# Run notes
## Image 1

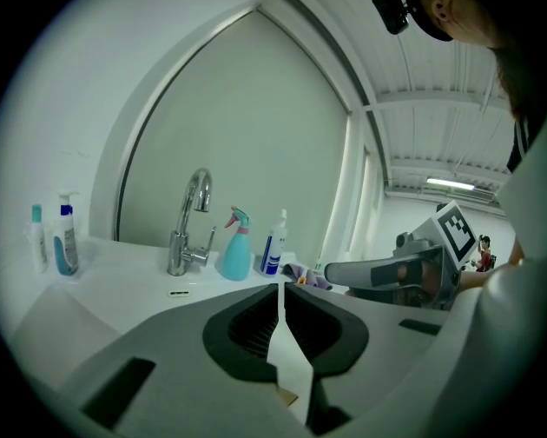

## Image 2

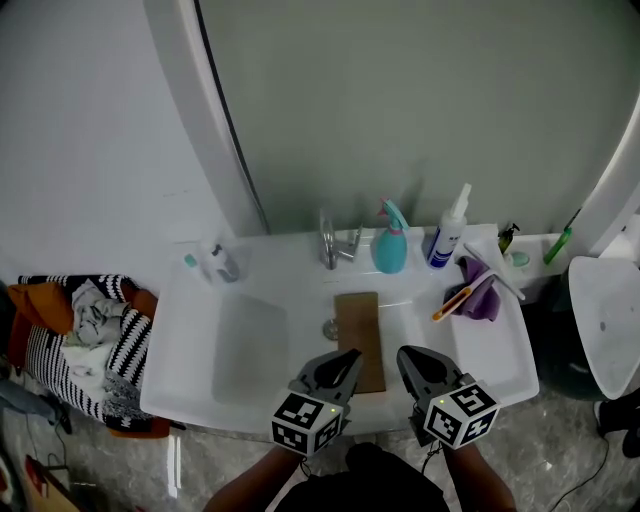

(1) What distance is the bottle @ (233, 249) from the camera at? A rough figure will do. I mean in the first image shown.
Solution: roughly 35 cm
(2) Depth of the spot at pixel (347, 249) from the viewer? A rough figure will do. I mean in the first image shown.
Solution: roughly 200 cm
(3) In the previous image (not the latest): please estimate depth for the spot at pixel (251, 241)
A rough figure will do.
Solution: roughly 73 cm
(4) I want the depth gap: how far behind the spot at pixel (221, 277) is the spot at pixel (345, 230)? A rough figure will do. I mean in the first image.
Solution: roughly 89 cm
